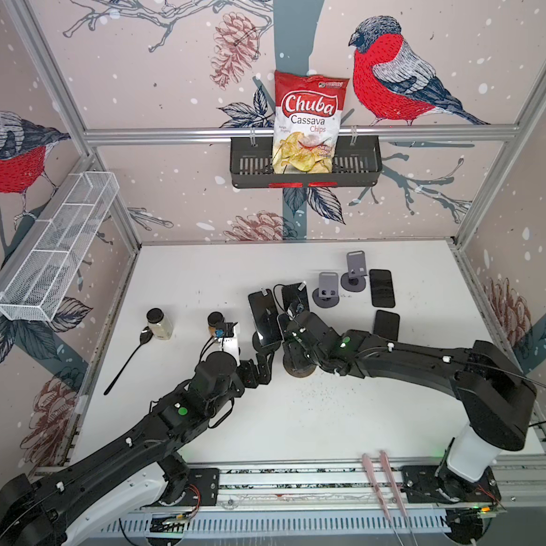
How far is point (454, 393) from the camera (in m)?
0.481
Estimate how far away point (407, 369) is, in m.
0.536
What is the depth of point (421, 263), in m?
1.186
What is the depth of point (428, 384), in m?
0.523
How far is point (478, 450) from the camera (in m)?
0.554
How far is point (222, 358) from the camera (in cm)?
62.6
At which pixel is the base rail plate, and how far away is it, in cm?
(398, 496), 71.5 cm
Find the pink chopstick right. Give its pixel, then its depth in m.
(384, 459), 0.795 m
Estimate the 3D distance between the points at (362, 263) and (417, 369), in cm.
57.0
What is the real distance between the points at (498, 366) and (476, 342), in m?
0.041
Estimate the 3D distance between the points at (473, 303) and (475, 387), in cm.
71.4
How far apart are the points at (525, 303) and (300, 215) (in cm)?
72.1
